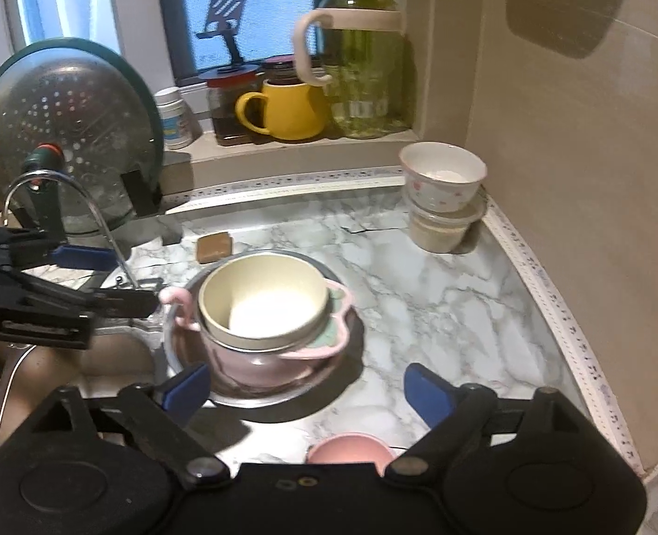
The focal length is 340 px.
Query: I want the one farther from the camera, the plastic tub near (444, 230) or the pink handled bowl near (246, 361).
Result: My answer is the plastic tub.
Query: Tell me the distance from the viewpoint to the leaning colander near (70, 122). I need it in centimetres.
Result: Depth: 33.7 cm.
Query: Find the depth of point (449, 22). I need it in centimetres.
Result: I'd say 34.6 cm.
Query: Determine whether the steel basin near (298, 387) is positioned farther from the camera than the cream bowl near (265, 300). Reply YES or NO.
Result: NO
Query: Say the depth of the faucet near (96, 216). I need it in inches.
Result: Around 12.3 in.
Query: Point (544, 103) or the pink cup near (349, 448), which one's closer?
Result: It's the pink cup near (349, 448).
